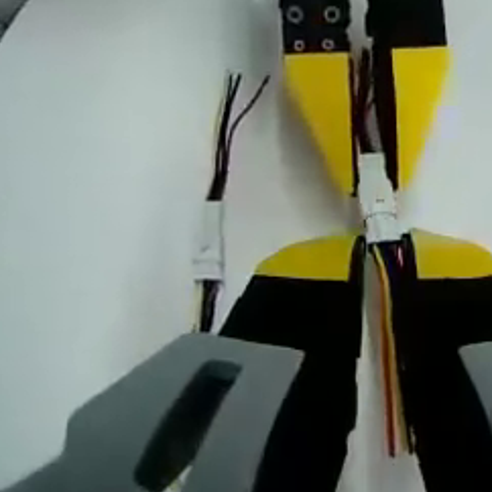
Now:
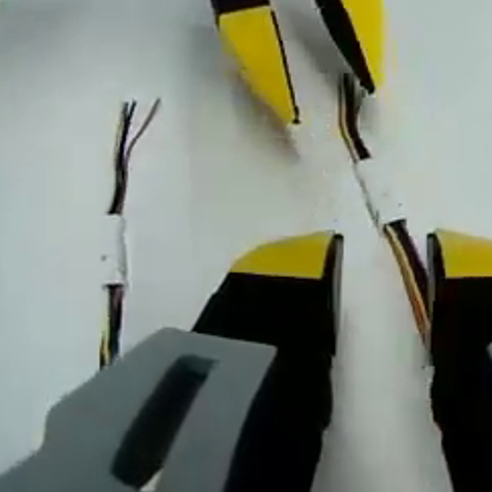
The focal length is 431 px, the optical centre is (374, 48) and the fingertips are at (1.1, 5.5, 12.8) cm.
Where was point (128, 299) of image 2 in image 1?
[222, 297]
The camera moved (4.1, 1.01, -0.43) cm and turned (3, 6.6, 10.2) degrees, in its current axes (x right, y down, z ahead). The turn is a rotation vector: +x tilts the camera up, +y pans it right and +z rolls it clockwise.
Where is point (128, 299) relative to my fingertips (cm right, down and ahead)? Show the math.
Match in image 1: (222, 297)
Lens distortion: too large to triangulate
Estimated depth ≈ 11.9 cm
Right of the camera ≈ -9.0 cm
Down from the camera ≈ 9.2 cm
From the fingertips = (right, down, depth) - fingertips = (-9.0, 9.2, 11.9) - (1.1, 5.5, 12.8) = (-10.1, 3.7, -0.9) cm
Between the fingers? no
